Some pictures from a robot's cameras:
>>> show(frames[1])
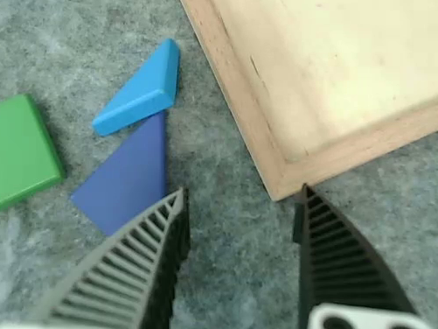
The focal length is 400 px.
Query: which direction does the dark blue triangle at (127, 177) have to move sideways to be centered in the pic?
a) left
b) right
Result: b) right
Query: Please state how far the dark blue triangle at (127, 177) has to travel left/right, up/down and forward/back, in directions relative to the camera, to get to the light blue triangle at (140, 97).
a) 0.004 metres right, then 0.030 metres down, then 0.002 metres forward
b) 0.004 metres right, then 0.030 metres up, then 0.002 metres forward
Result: b) 0.004 metres right, then 0.030 metres up, then 0.002 metres forward
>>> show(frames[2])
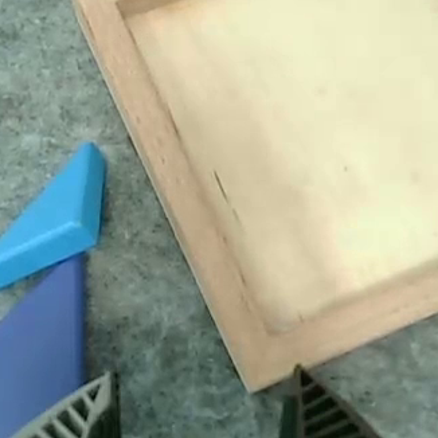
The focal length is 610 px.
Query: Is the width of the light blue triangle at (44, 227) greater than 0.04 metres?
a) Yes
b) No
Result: b) No
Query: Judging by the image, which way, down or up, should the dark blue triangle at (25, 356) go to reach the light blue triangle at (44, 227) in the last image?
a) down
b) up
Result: b) up
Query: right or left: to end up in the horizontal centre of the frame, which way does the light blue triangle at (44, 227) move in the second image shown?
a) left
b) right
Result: b) right
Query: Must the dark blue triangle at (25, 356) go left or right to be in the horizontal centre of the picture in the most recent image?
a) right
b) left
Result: a) right
